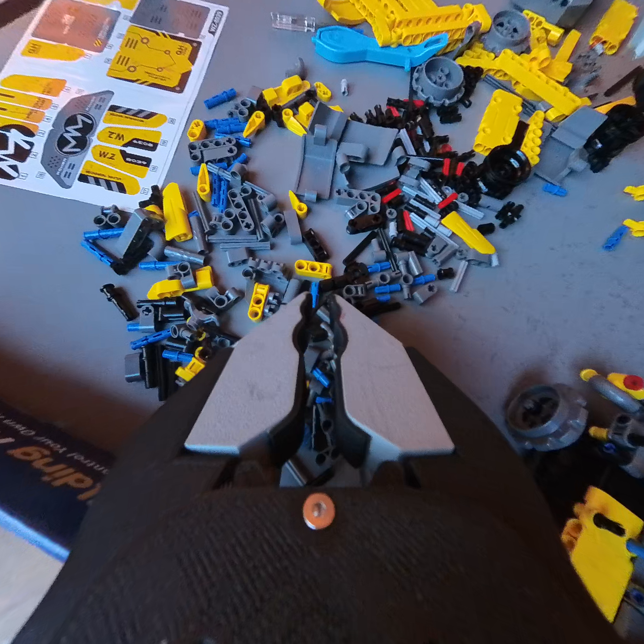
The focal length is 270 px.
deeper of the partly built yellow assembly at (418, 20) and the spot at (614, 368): The partly built yellow assembly at (418, 20)
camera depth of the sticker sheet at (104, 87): 19.1 cm
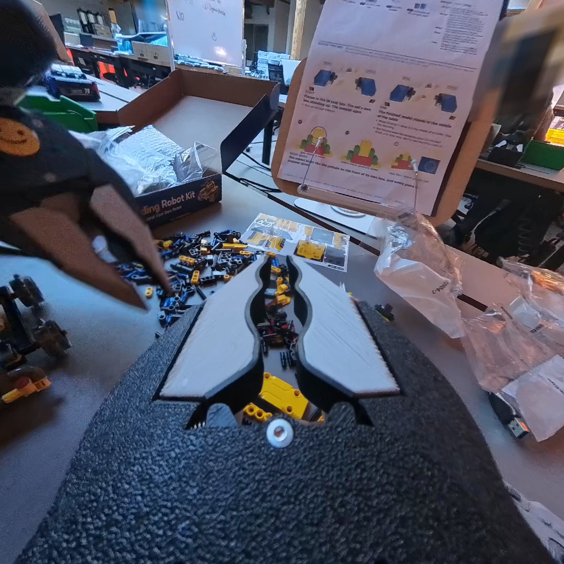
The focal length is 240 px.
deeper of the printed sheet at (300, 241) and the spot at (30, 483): The printed sheet at (300, 241)
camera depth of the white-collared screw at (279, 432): 5.3 cm
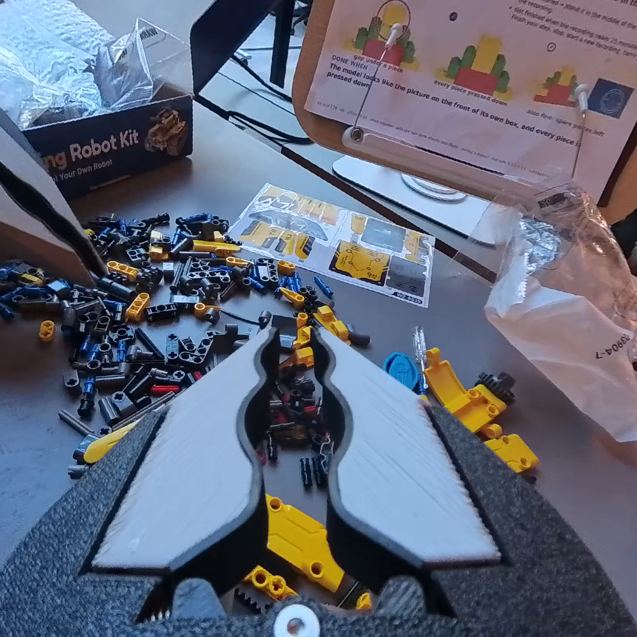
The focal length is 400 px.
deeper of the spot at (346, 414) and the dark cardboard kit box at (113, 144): The dark cardboard kit box at (113, 144)
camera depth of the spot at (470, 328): 34.6 cm
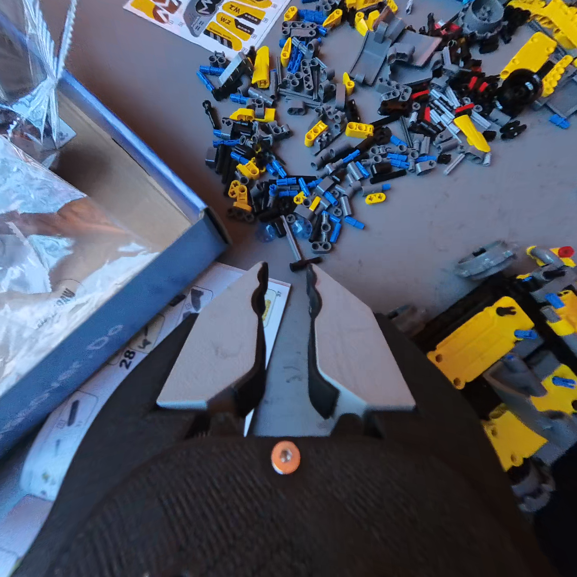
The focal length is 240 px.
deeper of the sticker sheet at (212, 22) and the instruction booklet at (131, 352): The sticker sheet
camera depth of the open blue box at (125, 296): 12.9 cm
